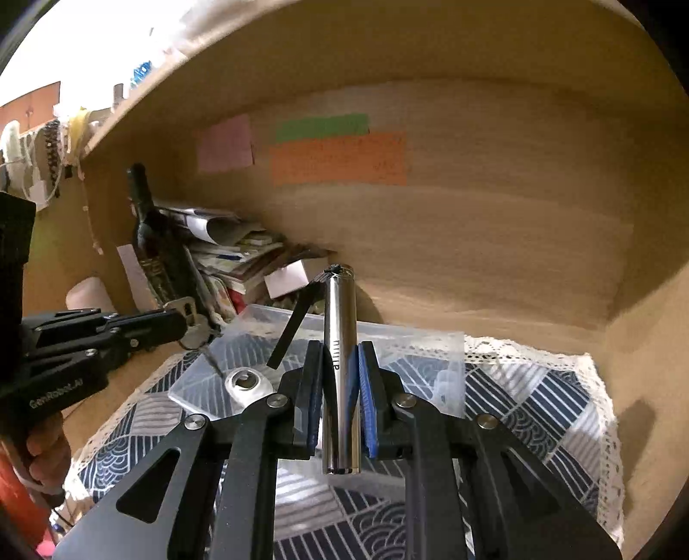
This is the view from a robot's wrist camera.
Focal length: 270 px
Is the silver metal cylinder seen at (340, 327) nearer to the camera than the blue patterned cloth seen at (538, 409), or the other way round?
the silver metal cylinder

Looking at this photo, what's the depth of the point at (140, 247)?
286 millimeters

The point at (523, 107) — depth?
179 millimeters

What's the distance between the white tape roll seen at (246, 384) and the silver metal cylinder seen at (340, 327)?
187 millimeters

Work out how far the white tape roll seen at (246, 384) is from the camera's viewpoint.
257 millimeters

